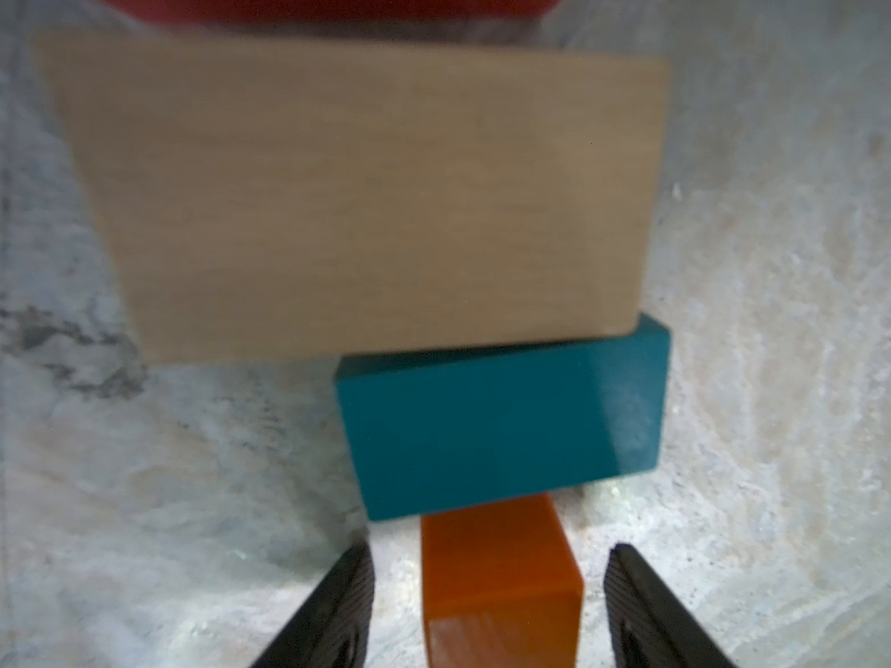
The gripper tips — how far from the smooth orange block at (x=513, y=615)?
Around 28 mm.
